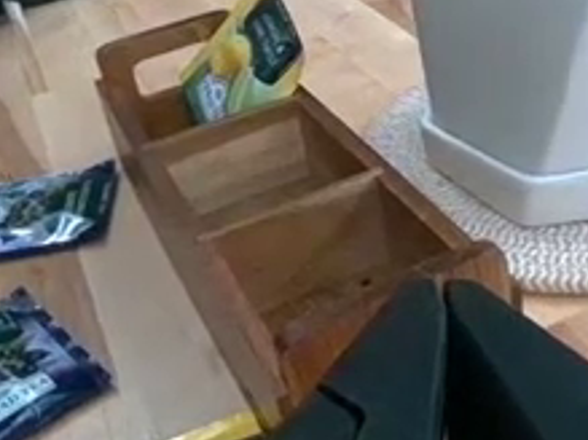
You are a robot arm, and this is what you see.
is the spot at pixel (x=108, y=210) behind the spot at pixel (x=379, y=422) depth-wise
yes
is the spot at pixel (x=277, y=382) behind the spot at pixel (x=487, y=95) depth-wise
no
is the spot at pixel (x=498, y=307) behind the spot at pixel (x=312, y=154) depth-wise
no
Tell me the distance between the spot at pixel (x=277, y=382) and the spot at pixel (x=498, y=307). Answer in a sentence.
I'd say 0.152 m.
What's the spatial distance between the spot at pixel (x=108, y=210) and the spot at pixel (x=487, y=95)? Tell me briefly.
Roughly 0.191 m in a straight line.
